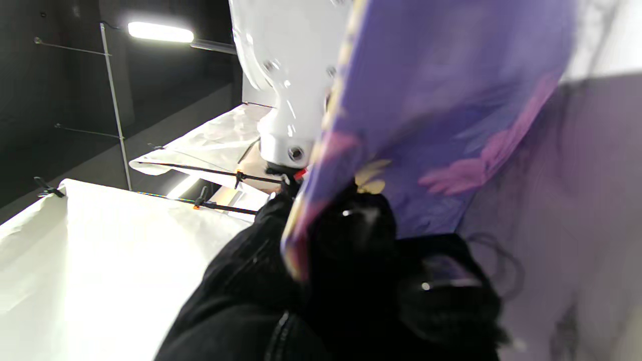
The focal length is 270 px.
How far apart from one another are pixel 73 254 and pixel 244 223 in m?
0.52

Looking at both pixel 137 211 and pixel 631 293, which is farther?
pixel 137 211

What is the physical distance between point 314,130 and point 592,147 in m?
0.15

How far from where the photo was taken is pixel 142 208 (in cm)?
98.8

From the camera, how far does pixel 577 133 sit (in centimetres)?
12.3

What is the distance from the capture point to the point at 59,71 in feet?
8.81

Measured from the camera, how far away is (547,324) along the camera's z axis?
0.397ft

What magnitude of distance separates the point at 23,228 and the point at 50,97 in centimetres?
267.1

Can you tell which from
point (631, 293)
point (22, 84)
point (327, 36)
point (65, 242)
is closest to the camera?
point (631, 293)

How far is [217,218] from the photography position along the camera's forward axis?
1035 millimetres

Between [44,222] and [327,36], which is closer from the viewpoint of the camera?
[327,36]

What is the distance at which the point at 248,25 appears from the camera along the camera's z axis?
6.99 inches

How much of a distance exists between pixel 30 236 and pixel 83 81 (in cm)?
278.1

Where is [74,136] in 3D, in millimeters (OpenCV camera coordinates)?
(-2534, -586, 2861)

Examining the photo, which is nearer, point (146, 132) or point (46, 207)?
point (46, 207)

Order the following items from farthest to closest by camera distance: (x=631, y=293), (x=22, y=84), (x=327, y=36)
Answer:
(x=22, y=84)
(x=327, y=36)
(x=631, y=293)

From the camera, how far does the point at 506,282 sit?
0.15 meters

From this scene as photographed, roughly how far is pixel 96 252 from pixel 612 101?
3.610 ft

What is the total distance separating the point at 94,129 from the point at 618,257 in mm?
3899

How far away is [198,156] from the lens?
161.4 centimetres

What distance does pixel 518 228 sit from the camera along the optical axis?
0.488 feet

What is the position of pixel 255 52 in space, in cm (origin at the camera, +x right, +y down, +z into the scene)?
(-4.0, -9.4, 18.4)

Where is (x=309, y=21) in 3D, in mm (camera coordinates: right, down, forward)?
(-4, -107, 172)
